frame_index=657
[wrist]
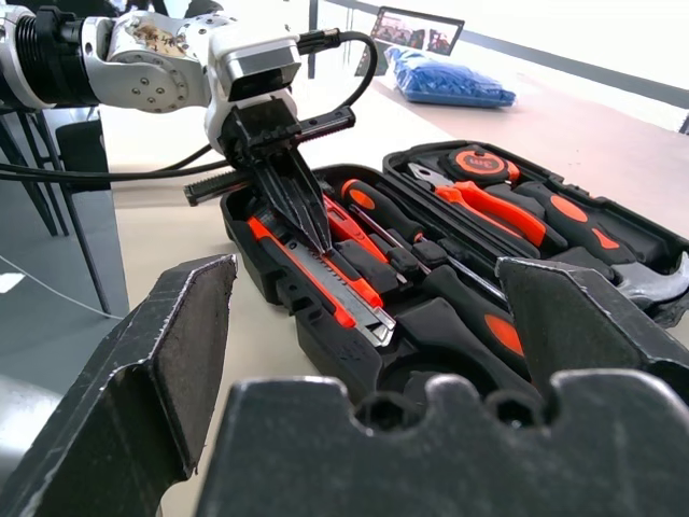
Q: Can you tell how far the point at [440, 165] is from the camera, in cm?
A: 40.2 cm
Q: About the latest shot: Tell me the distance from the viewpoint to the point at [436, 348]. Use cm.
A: 21.8 cm
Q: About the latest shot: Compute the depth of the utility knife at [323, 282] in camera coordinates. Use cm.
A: 24.5 cm
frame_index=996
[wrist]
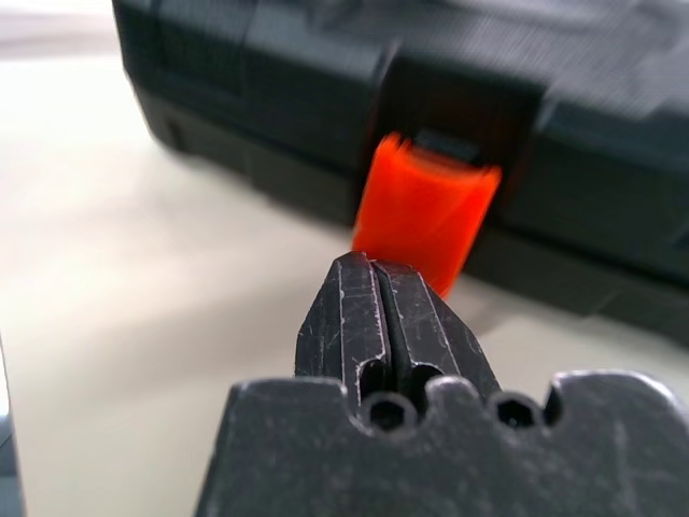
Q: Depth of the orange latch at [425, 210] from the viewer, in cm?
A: 8.7 cm
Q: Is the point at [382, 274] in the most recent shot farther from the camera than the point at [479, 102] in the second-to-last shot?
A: No
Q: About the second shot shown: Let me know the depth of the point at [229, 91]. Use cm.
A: 11.7 cm
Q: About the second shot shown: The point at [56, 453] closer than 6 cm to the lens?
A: No
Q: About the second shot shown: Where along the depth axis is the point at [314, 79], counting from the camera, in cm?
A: 10.1 cm
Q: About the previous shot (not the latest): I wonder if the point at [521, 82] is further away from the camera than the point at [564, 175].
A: Yes
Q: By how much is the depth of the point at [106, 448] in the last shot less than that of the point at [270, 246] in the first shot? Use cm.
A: 17.0 cm
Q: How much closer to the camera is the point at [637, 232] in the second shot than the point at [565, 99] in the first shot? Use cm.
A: 64.4 cm
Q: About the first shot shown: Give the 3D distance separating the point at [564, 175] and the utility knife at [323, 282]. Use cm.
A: 36.5 cm
